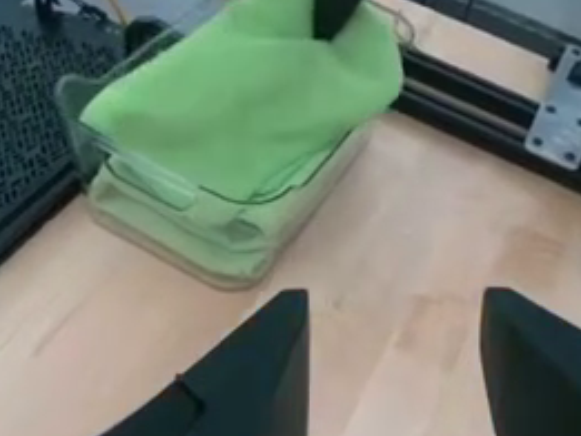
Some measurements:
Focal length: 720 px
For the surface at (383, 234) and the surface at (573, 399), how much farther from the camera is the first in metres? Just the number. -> 0.489
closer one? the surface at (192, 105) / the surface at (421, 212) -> surface at (192, 105)
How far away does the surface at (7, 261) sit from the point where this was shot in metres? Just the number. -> 0.501
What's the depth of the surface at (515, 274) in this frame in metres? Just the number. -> 0.553
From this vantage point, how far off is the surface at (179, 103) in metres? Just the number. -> 0.499
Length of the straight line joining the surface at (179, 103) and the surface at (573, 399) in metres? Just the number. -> 0.449
